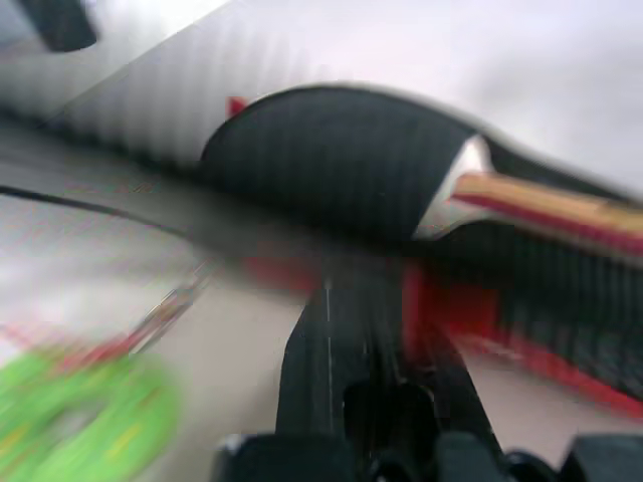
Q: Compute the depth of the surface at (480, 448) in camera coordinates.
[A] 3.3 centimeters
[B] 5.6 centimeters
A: B
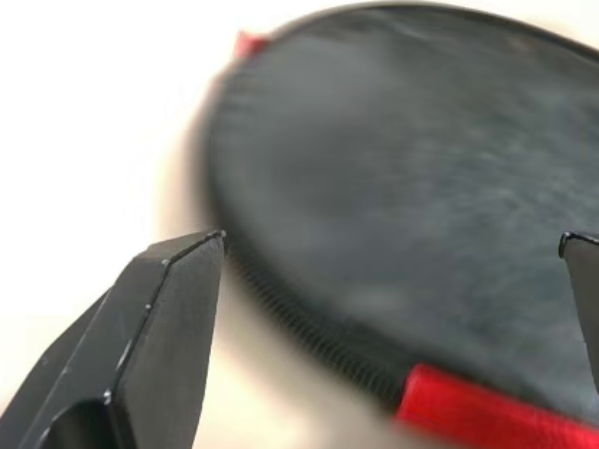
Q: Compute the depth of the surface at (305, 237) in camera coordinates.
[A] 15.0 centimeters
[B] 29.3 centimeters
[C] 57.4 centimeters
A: A
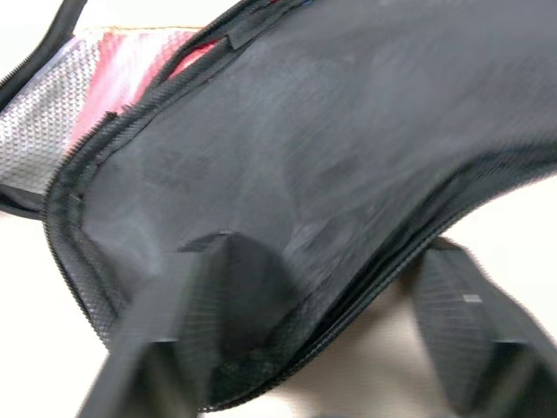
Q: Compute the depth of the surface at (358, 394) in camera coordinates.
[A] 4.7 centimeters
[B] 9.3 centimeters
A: B
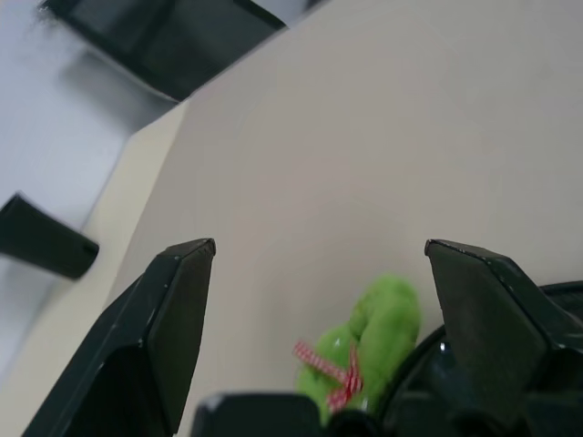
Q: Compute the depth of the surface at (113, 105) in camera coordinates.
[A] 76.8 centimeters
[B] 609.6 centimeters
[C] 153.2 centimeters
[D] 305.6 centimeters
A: A
